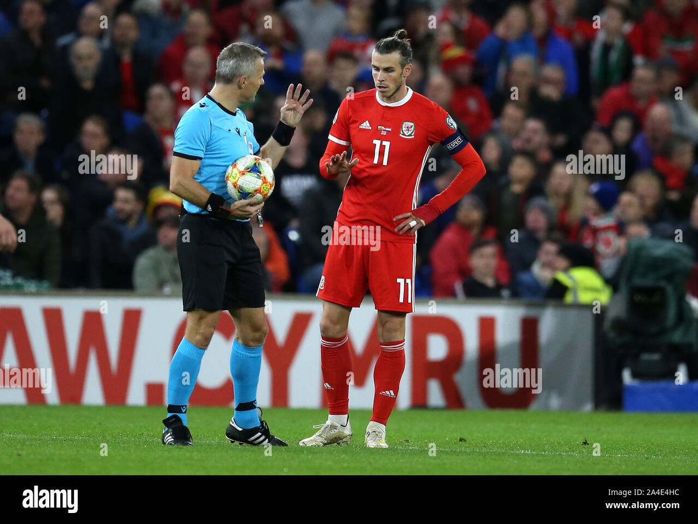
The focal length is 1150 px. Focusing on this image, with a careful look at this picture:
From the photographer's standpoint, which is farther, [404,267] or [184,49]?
[184,49]

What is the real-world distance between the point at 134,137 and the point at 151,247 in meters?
1.97

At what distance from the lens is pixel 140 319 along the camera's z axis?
38.9 feet

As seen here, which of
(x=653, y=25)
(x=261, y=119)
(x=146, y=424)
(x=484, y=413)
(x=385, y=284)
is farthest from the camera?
(x=653, y=25)

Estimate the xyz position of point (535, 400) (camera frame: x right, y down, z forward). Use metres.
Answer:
(2.00, 1.48, 12.36)

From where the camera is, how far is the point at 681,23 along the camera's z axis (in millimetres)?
17320

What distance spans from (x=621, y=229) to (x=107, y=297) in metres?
6.24

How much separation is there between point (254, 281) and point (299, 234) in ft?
18.8

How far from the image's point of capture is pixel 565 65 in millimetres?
16776

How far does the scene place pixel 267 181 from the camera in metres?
7.22

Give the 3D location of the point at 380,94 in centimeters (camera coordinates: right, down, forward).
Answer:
(21, -112, 768)

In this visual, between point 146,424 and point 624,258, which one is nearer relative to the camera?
point 146,424

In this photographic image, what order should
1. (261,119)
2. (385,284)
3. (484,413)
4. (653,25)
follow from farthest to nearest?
(653,25) → (261,119) → (484,413) → (385,284)

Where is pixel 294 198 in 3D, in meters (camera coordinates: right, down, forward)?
(-0.64, -0.75, 13.70)

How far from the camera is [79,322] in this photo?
11.7 meters

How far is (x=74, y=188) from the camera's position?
13.5 meters

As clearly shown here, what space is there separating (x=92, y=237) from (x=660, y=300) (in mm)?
6192

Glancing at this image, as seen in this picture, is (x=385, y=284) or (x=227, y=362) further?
(x=227, y=362)

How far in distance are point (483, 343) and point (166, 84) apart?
5.91 m

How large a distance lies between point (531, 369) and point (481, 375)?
54 cm

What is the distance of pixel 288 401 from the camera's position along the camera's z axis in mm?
11915

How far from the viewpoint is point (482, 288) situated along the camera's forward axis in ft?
41.8

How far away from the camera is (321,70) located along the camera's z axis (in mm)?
14727
